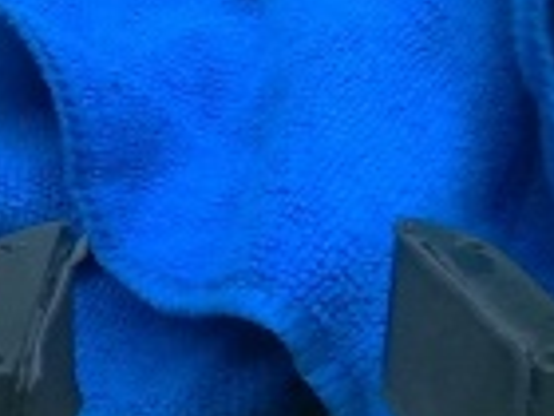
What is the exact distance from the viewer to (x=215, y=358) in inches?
5.75

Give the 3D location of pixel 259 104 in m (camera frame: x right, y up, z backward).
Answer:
(-0.004, 0.020, -0.170)

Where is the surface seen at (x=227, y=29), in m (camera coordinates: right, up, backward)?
(-0.011, 0.038, -0.187)

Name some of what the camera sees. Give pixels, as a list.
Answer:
- cloth (330, 65)

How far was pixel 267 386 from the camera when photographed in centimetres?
14.5

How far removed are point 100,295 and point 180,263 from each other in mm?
17

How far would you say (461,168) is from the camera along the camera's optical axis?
0.482 feet

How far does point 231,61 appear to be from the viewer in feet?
0.588

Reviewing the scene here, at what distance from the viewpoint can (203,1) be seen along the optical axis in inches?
7.89

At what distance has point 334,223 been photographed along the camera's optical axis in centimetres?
13.4

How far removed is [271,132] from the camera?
0.527 ft

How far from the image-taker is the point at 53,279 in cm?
8.7
